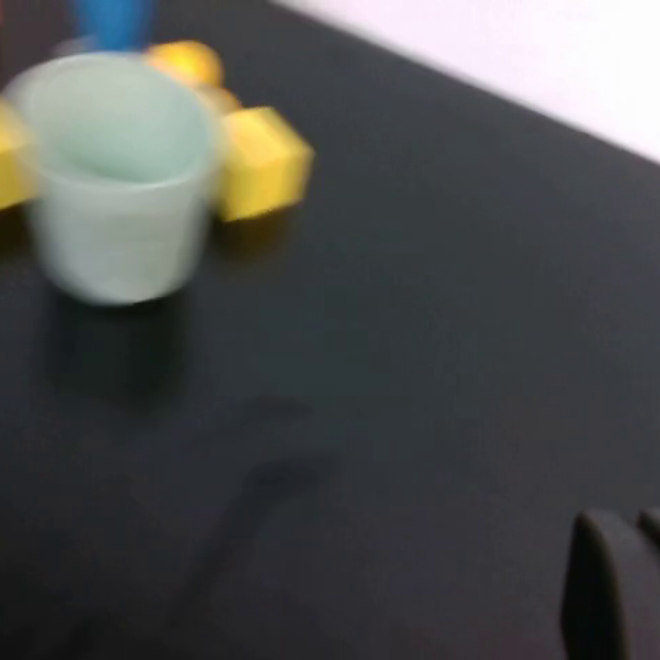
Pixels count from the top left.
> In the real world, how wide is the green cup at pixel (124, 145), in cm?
Roughly 7.5 cm.
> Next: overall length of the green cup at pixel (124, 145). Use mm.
Around 109 mm, longest side.
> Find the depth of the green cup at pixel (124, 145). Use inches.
It's about 15.4 in away.
